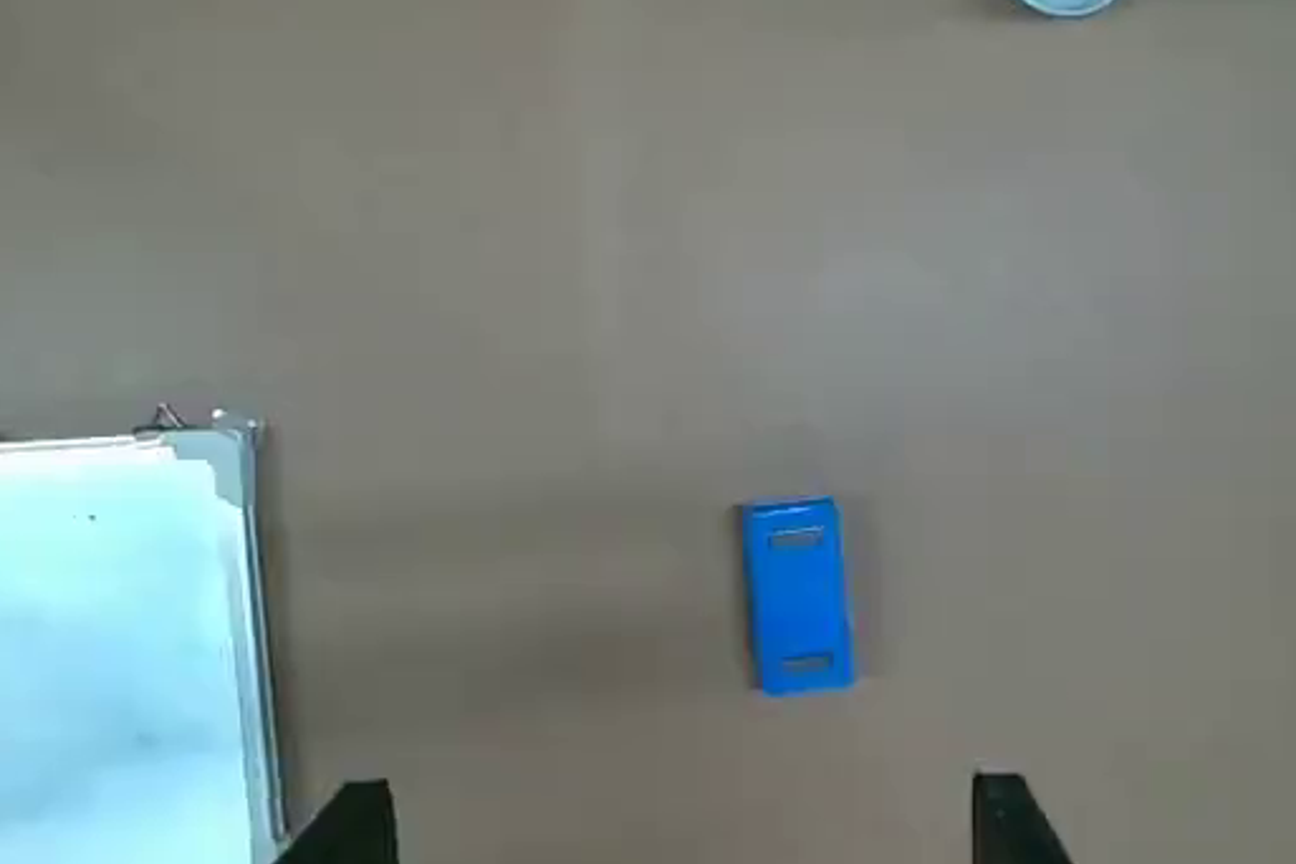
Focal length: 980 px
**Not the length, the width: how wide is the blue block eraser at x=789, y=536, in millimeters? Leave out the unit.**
52

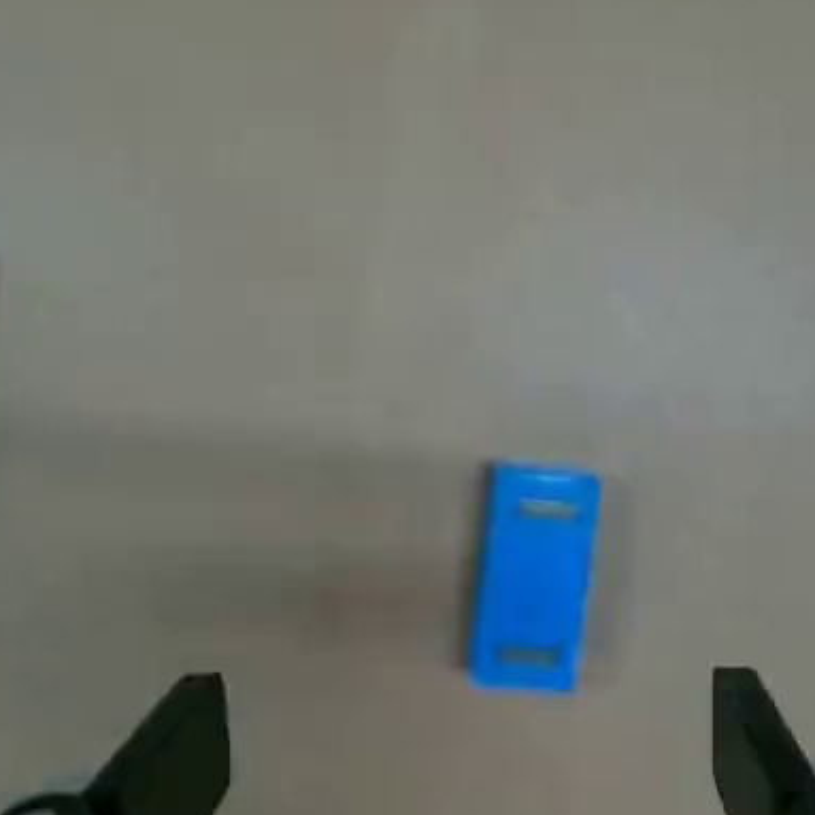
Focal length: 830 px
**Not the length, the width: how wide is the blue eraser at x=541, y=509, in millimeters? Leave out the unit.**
53

